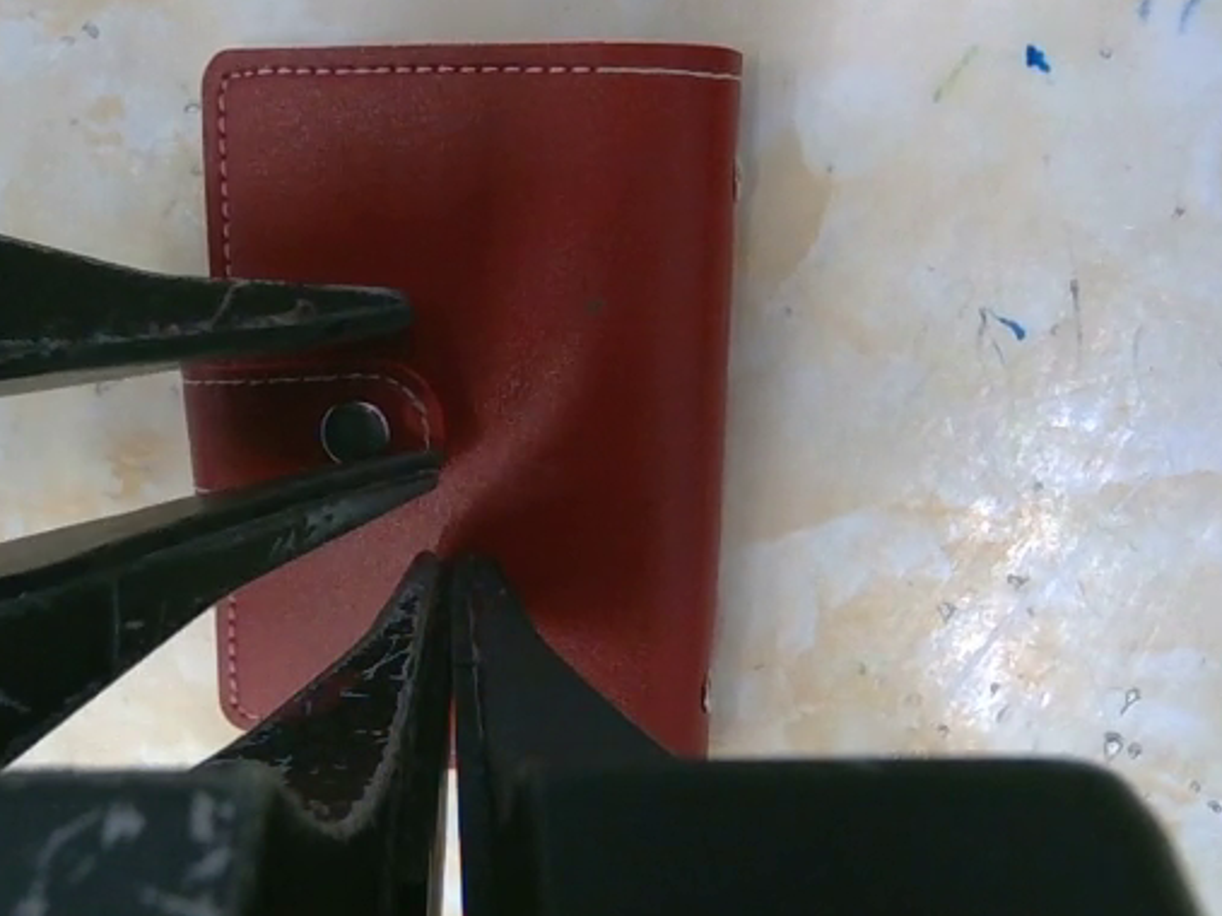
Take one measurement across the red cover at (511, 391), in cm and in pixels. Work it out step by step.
True size: about 7.8 cm
Edge pixels: (186, 376), (723, 401)
Size in the image = sqrt((723 - 186)^2 + (401 - 376)^2) = 538 px
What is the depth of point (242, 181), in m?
0.15
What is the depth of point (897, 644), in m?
0.15
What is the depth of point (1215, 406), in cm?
13.4
